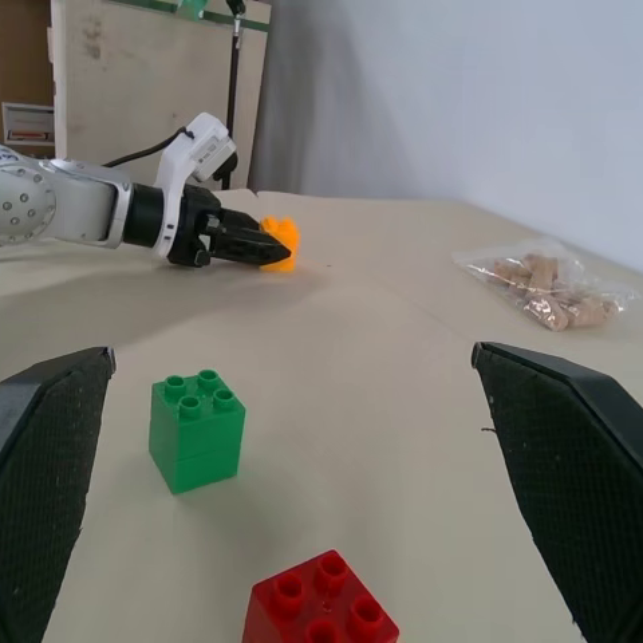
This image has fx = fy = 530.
open gripper how much for the green cube located at [197, 415]? Use a full sentence. From the image, the width of the green cube located at [197, 415] is estimated at 0.04 m.
What's the camera's distance to the green cube located at [197, 415]? Use a full sentence. From where the picture was taken, the green cube located at [197, 415] is about 0.22 m away.
